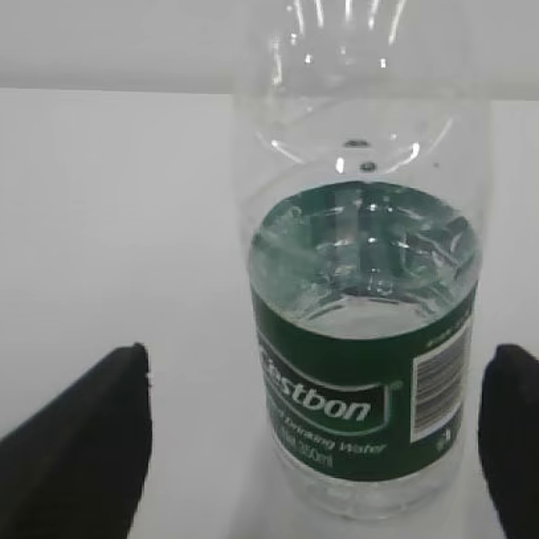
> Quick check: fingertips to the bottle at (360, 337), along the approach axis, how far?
1.9 centimetres.
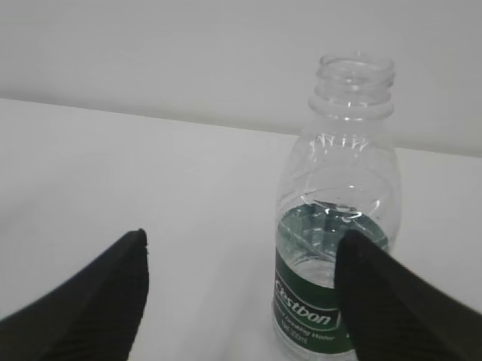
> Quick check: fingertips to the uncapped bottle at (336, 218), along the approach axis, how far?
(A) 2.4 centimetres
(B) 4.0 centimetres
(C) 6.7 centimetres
B
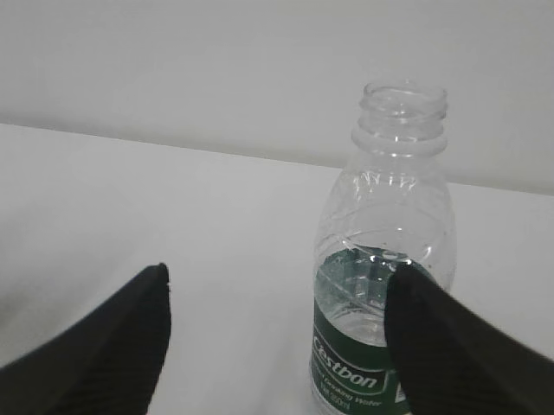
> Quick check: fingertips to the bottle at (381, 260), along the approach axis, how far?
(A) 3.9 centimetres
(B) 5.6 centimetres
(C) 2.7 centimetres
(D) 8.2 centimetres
A
